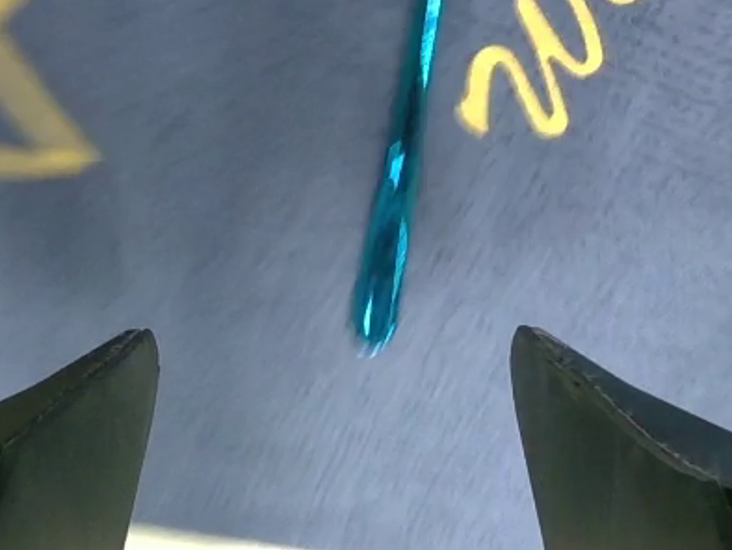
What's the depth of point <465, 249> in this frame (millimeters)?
172 mm

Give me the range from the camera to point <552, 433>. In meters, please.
0.122 m

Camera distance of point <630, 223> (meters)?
0.173 m

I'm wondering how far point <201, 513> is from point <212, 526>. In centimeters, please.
0.7 cm

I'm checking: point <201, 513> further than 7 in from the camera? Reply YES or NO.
YES

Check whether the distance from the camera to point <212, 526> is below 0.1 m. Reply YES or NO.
NO

